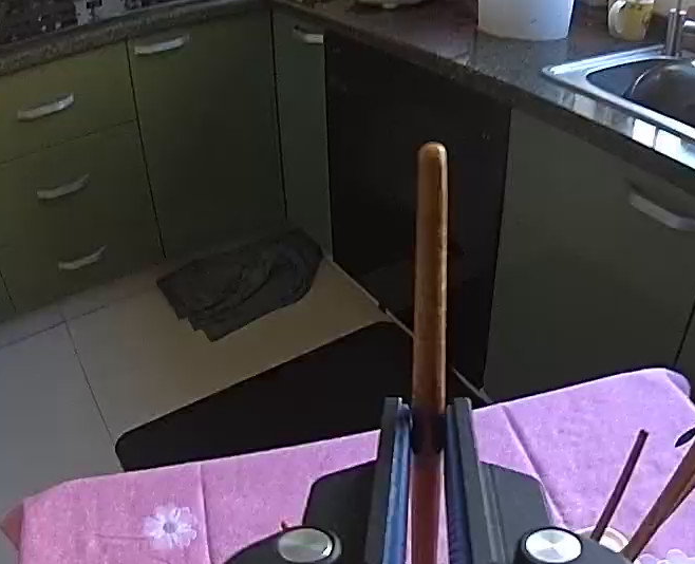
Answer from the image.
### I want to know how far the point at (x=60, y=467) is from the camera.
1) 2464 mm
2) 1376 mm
2

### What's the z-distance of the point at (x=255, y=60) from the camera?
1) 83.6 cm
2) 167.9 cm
2

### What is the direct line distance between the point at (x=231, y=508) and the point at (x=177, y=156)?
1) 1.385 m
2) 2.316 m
1

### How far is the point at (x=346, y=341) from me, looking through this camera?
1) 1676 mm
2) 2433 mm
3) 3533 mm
1

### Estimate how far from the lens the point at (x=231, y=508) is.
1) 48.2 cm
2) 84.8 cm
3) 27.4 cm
1

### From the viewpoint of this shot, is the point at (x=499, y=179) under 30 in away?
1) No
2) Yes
1

